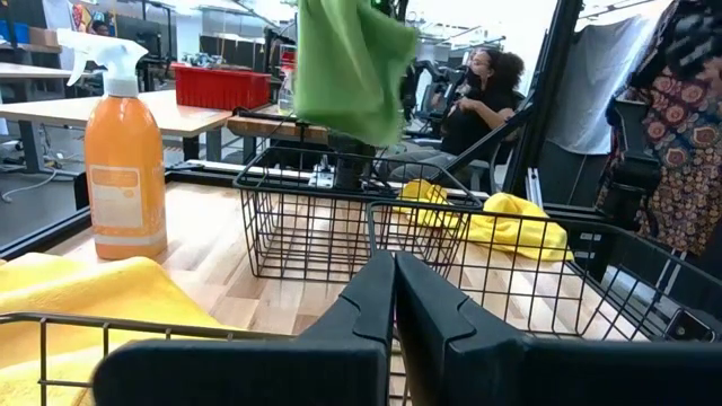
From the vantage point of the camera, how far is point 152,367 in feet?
0.11

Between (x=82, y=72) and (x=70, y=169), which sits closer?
(x=82, y=72)

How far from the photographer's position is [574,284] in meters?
0.53

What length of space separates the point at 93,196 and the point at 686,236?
301.6cm

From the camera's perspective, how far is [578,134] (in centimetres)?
312.6

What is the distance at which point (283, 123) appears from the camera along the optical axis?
1862 mm

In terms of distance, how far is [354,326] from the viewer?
0.205 ft

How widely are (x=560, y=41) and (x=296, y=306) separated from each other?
2.225ft

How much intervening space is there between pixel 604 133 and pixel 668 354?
3.45 m

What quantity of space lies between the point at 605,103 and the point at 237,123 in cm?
280.3

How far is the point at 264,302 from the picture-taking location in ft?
1.32

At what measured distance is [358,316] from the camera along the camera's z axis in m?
0.07

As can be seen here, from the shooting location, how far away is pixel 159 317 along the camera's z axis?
0.34 meters

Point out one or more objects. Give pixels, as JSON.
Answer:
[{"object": "seated person", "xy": [480, 96]}]

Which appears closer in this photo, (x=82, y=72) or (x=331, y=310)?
(x=331, y=310)

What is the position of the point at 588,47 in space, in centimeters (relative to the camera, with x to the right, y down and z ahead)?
(198.1, -140.7, 319.2)

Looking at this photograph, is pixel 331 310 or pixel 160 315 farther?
pixel 160 315

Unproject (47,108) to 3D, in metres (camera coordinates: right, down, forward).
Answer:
(-1.276, -0.397, 1.458)
